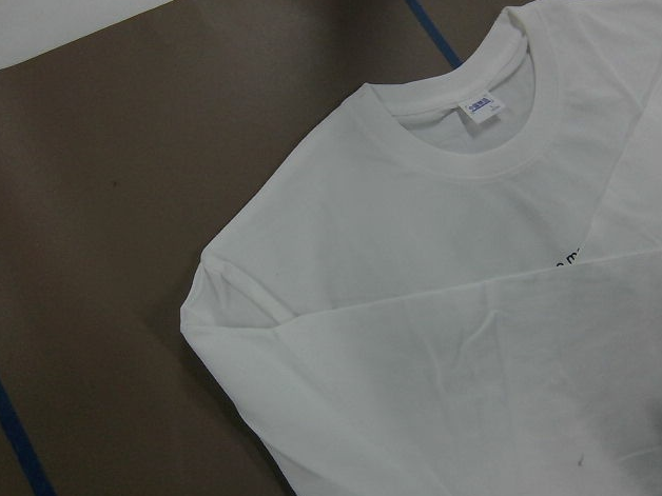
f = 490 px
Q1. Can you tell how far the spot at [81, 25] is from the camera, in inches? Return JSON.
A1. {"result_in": 15}

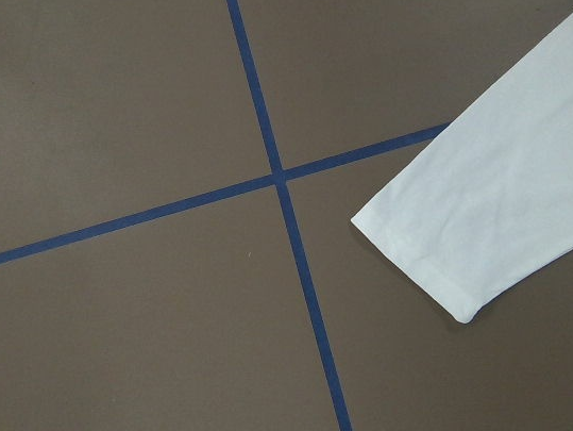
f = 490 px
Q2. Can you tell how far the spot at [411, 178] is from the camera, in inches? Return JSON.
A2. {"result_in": 17}

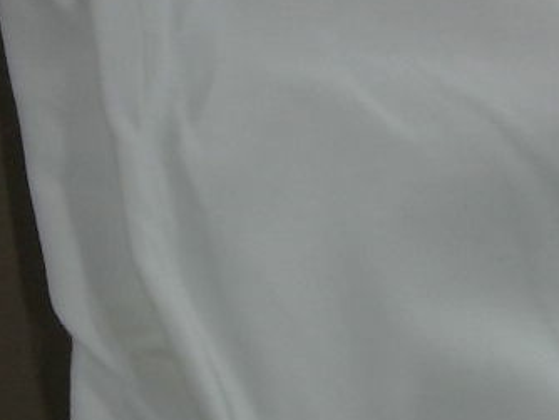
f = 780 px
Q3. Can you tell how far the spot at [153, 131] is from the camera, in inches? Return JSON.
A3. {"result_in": 7}

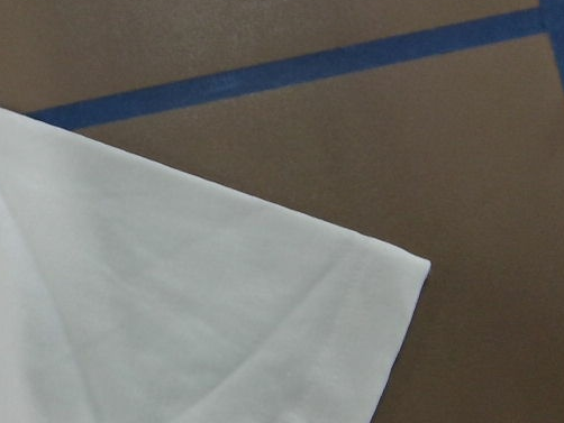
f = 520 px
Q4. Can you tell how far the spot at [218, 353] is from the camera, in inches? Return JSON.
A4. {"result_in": 7}

